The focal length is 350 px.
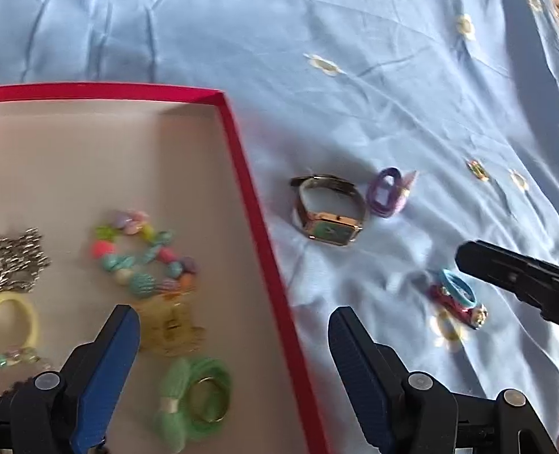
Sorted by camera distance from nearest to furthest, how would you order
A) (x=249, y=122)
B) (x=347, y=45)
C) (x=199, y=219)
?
1. (x=199, y=219)
2. (x=249, y=122)
3. (x=347, y=45)

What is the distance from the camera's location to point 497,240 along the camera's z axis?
319mm

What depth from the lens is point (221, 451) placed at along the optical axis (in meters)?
0.15

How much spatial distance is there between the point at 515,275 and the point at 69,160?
11.05 inches

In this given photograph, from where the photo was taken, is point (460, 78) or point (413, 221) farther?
point (460, 78)

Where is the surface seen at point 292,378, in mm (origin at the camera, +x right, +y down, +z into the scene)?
(9, 79, 171)

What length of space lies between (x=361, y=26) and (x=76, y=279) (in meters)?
0.46

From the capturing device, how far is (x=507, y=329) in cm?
25.7

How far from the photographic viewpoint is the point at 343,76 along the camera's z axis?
1.231 feet

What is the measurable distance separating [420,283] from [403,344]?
0.188 feet

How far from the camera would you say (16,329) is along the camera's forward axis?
13.6 centimetres

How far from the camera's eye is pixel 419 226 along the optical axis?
28.7cm

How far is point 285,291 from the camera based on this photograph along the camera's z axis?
0.600 ft

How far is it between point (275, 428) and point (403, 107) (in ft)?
1.20

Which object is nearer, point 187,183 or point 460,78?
point 187,183

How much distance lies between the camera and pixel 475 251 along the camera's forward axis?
17.5cm

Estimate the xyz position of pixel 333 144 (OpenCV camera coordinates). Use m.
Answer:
(0.049, -0.072, 0.300)

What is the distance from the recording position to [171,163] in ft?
0.77

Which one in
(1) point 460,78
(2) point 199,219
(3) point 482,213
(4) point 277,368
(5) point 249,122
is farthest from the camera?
(1) point 460,78

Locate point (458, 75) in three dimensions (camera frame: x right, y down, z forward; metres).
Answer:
(0.309, -0.248, 0.491)

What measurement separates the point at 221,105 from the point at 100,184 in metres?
0.11

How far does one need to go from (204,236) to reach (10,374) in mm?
140

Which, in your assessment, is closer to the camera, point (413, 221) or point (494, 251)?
point (494, 251)
